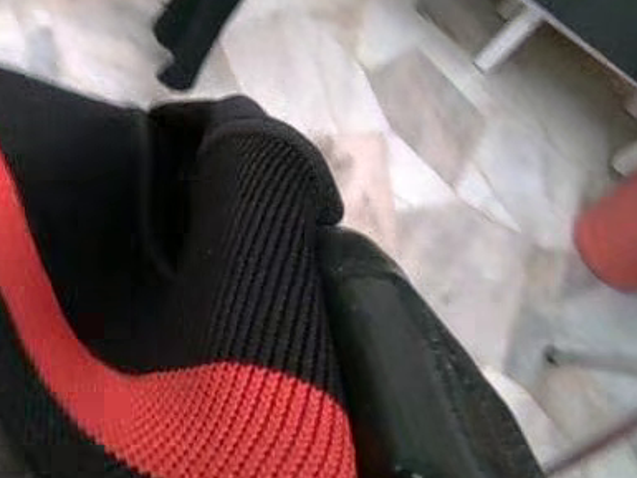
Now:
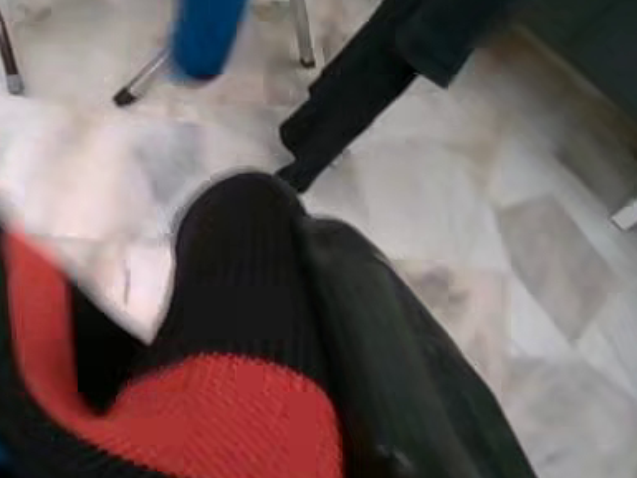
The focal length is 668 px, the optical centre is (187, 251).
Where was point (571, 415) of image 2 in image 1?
[460, 256]
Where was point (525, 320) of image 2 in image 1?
[407, 173]
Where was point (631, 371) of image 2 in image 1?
[507, 204]
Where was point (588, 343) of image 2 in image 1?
[467, 185]
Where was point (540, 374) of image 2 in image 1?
[427, 223]
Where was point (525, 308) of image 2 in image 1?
[406, 162]
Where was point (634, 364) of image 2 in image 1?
[509, 197]
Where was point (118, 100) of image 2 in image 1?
out of view
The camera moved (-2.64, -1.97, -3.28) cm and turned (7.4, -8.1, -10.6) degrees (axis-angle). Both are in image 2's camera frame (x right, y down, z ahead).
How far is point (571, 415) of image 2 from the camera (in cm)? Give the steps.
Match in image 1: (460, 256)
Lens distortion: small
Without the rotation = (460, 256) rotated by (-7.4, 8.1, 10.6) degrees = (568, 410)
Shift in y = 410 - 415 = -5 px, too small to triangulate
Depth ≈ 110.7 cm
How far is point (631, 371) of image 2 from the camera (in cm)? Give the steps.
Match in image 1: (507, 204)
Lens distortion: small
Without the rotation = (507, 204) rotated by (-7.4, 8.1, 10.6) degrees = (629, 364)
Shift in y = 364 - 371 = -7 px, too small to triangulate
Depth ≈ 120.0 cm
